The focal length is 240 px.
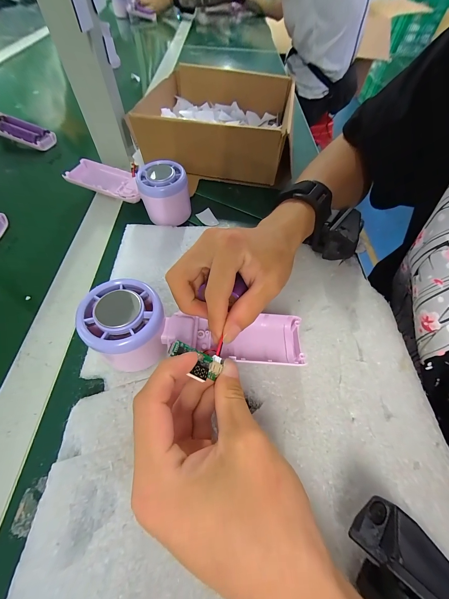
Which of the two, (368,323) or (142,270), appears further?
(142,270)

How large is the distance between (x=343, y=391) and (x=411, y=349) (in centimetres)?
13.0

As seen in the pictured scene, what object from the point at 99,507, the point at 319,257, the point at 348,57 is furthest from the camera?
the point at 348,57

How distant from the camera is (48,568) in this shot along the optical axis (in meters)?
0.133

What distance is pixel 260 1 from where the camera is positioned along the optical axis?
856 millimetres

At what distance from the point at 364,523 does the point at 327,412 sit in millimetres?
63

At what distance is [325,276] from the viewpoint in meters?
0.256

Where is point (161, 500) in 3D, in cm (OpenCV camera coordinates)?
(-2.6, 8.3, 9.7)

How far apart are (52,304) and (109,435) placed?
0.145m

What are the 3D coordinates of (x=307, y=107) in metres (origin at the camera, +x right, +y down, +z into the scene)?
(0.345, -0.798, 0.980)

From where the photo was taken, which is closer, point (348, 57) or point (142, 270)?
point (142, 270)

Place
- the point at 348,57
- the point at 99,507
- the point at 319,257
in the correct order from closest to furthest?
the point at 99,507
the point at 319,257
the point at 348,57

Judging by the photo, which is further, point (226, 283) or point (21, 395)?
point (21, 395)

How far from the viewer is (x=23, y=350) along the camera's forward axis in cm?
20.8

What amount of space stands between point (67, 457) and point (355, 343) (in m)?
0.243

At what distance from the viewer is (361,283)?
0.248 meters

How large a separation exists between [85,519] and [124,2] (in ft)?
5.050

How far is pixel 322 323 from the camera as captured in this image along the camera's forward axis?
0.730 feet

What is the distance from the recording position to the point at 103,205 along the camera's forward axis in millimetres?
308

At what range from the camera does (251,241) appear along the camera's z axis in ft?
0.569

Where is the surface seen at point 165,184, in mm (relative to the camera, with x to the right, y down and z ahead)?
(-63, -123, 253)

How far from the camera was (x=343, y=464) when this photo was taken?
0.543ft

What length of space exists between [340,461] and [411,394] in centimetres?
8.3
